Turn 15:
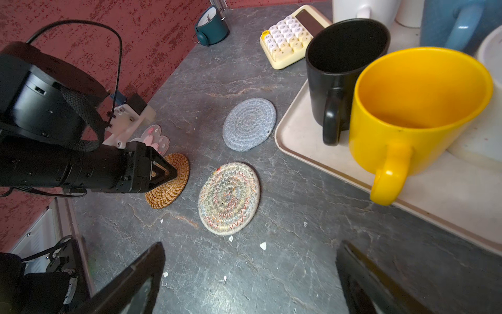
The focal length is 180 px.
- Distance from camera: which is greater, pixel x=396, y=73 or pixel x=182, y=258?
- pixel x=182, y=258
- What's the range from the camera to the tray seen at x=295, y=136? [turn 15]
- 276 mm
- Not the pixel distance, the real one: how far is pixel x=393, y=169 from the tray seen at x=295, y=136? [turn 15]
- 152 mm
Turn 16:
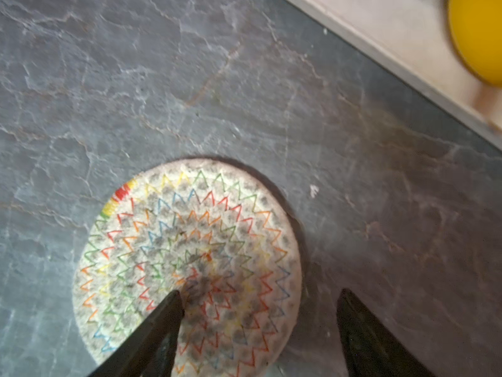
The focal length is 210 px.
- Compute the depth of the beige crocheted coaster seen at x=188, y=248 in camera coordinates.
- 102 mm
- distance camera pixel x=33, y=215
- 109 mm
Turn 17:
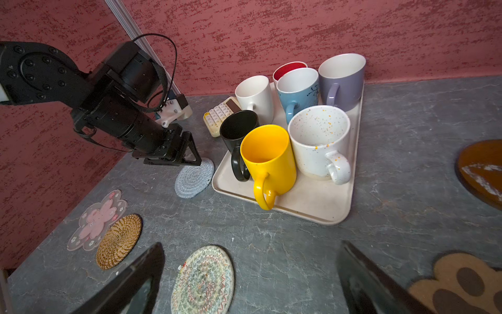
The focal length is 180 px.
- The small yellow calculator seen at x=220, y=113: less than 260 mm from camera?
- nope
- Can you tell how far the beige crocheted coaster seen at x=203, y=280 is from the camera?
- 276 mm
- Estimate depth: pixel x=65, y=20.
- 519 mm
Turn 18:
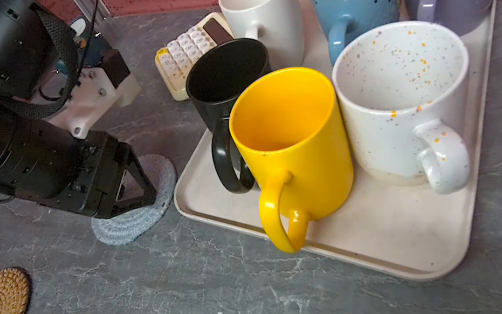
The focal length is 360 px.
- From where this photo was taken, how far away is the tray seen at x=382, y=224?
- 289 mm
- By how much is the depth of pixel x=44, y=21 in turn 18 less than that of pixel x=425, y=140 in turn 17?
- 54 mm
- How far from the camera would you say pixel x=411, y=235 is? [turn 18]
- 276 mm
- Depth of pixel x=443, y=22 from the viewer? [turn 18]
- 355 mm
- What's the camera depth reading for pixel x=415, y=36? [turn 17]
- 356 mm
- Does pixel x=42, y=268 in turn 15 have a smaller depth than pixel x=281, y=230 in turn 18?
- nope
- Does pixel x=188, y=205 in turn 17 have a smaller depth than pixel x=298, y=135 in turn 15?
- nope
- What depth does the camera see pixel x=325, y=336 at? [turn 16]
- 105 mm
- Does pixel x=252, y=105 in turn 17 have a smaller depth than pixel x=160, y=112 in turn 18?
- yep
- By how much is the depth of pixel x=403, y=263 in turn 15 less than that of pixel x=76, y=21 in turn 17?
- 369 mm
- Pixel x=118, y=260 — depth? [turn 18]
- 375 mm
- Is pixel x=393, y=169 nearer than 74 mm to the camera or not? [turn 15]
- nope
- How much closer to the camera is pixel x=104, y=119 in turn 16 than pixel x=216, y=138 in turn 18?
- 191 mm
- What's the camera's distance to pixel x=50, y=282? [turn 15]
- 278 mm
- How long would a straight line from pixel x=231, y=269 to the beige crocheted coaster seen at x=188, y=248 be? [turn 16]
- 22 mm
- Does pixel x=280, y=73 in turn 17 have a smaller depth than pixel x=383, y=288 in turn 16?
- nope
